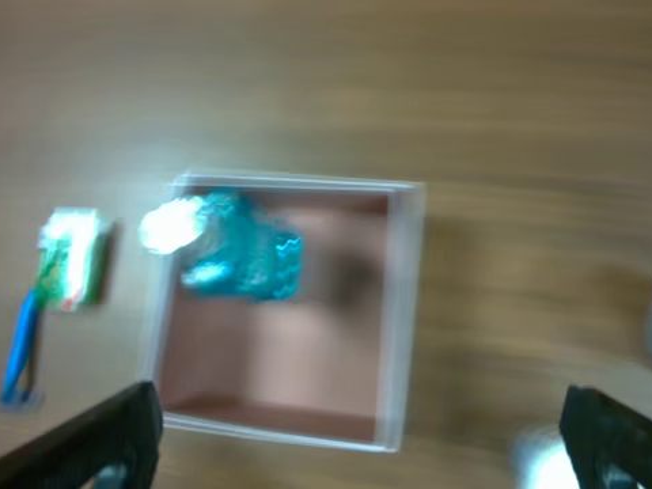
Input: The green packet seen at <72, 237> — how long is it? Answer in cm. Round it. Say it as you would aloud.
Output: eleven centimetres
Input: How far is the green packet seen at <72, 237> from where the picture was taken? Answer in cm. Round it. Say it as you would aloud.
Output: forty-three centimetres
